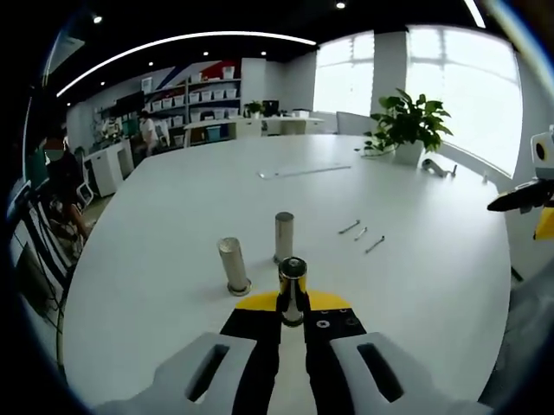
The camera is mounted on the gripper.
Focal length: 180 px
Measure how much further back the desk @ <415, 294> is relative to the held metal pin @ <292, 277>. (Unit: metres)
0.086 m
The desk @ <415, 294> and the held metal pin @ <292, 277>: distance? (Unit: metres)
0.189 m
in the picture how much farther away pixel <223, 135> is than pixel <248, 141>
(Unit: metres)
3.515 m
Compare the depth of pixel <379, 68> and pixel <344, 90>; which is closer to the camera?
pixel <379, 68>
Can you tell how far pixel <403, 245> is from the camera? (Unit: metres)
0.245 m
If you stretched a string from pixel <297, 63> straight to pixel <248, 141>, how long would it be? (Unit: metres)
4.942 m
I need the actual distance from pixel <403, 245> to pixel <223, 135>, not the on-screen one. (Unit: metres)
5.036 m
